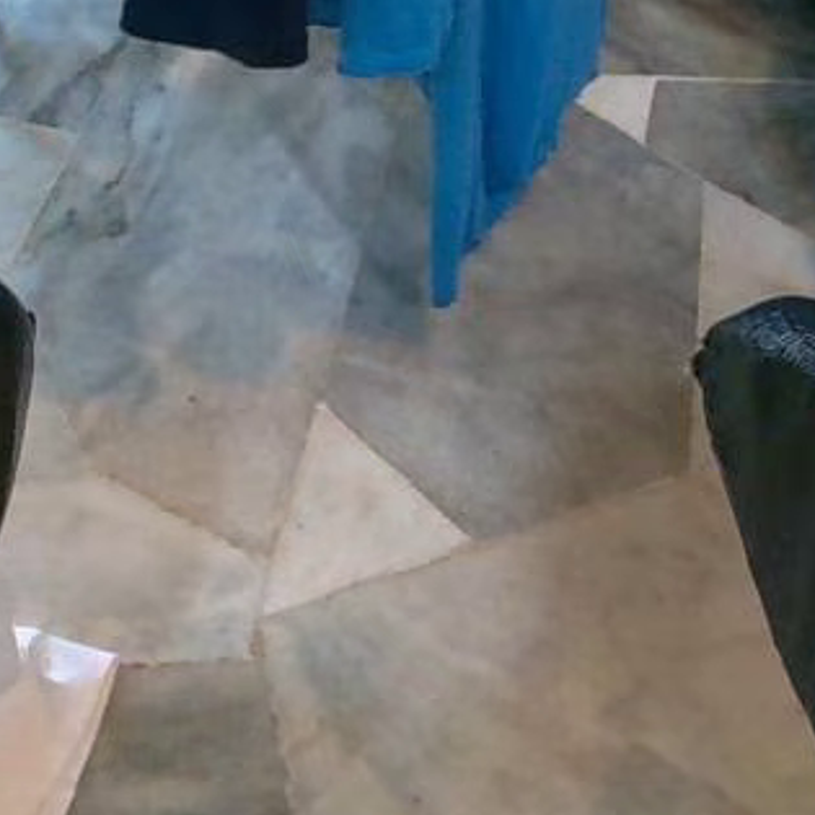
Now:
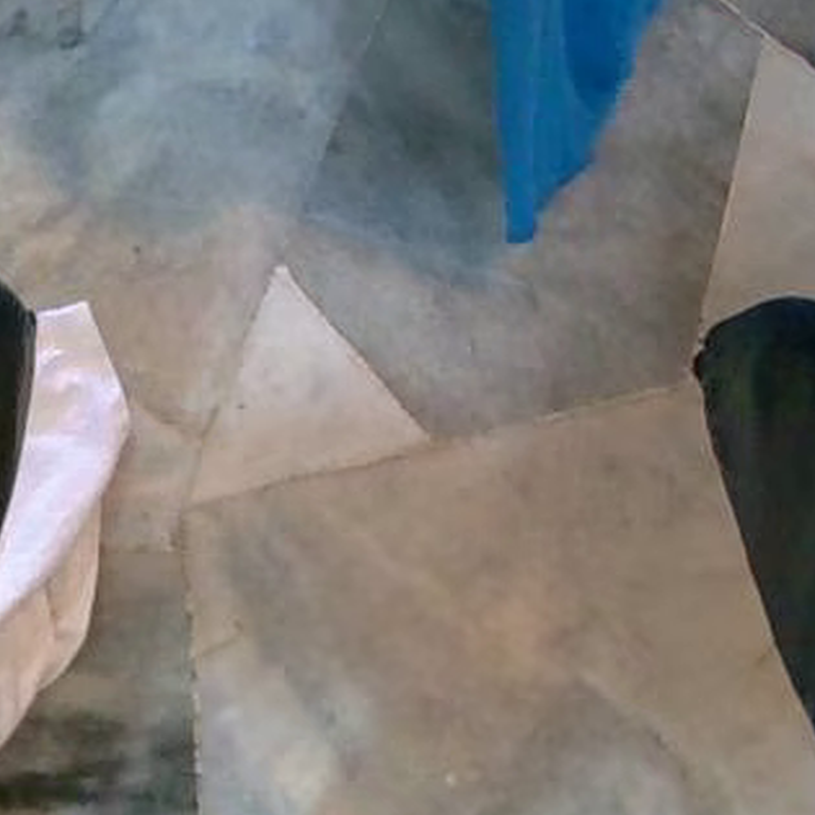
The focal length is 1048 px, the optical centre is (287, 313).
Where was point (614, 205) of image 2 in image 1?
[602, 329]
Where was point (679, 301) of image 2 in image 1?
[671, 404]
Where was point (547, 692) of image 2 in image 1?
[611, 758]
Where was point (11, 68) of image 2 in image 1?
[67, 256]
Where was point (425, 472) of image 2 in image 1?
[472, 569]
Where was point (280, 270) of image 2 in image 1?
[321, 406]
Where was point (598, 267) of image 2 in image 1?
[597, 381]
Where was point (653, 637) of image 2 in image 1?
[698, 700]
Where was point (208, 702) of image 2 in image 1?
[300, 796]
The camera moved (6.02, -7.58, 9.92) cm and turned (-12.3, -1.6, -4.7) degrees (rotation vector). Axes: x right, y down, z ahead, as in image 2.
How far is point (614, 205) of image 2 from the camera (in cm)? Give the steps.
Match in image 1: (602, 329)
Lens distortion: small
With the camera's turn undone = (602, 329) rotated by (12.3, 1.6, 4.7) degrees = (647, 129)
Shift in y = 129 - 205 = -76 px
Pixels from centre = 129 - 313 = -184 px
Depth = (focal length * move down - pixels from centre * move ahead) / shift = (1048 * (-7.58) - (-184) * 9.92) / (-76) = (-7943.84 - (-1825.28)) / (-76) = -6118.56 / (-76) = 80.5 cm
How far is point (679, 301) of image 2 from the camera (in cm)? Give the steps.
Match in image 1: (671, 404)
Lens distortion: small
With the camera's turn undone = (671, 404) rotated by (12.3, 1.6, 4.7) degrees = (706, 211)
Shift in y = 211 - 301 = -90 px
Pixels from centre = 211 - 313 = -102 px
Depth = (focal length * move down - pixels from centre * move ahead) / shift = (1048 * (-7.58) - (-102) * 9.92) / (-90) = (-7943.84 - (-1011.84)) / (-90) = -6932 / (-90) = 77.0 cm
